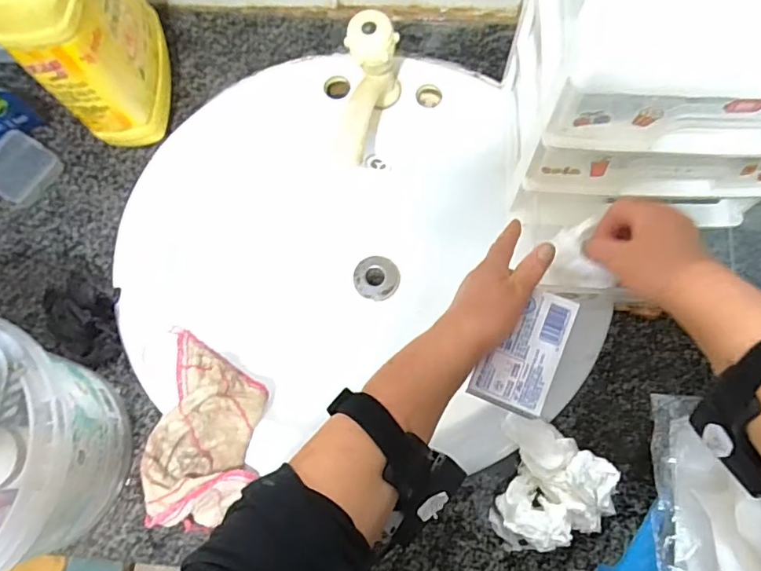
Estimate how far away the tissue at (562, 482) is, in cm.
46.3
